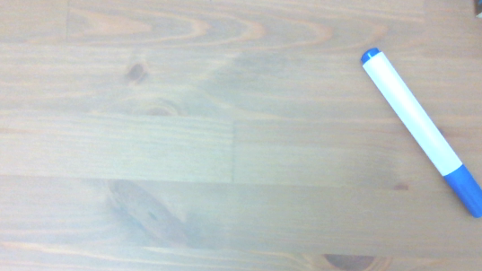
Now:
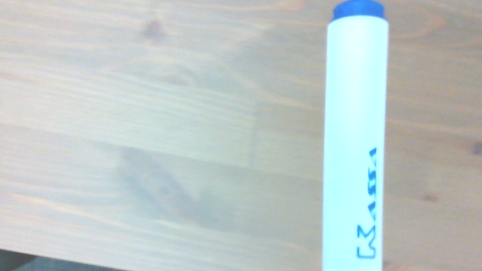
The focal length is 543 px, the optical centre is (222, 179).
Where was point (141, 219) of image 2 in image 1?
[131, 250]
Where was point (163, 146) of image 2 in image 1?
[147, 176]
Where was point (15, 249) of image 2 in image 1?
out of view
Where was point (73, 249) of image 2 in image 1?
out of view
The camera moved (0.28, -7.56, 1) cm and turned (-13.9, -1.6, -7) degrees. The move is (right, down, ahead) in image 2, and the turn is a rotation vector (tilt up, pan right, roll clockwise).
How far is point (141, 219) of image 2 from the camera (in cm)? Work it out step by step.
In image 1: (131, 250)
Lens distortion: small
Without the rotation = (131, 250) rotated by (13.9, 1.6, 7) degrees = (147, 107)
Shift in y = 107 - 219 = -112 px
Pixels from centre = 107 - 179 = -72 px
Depth = (focal length × move down - pixels from centre × move ahead) / shift = (543 × (-7.56) - (-72) × 1) / (-112) = (-4105.08 - (-72)) / (-112) = -4033.08 / (-112) = 36.0 cm
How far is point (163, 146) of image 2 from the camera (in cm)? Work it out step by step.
In image 1: (147, 176)
Lens distortion: small
Without the rotation = (147, 176) rotated by (13.9, 1.6, 7) degrees = (169, 33)
Shift in y = 33 - 146 = -113 px
Pixels from centre = 33 - 179 = -146 px
Depth = (focal length × move down - pixels from centre × move ahead) / shift = (543 × (-7.56) - (-146) × 1) / (-113) = (-4105.08 - (-146)) / (-113) = -3959.08 / (-113) = 35.0 cm
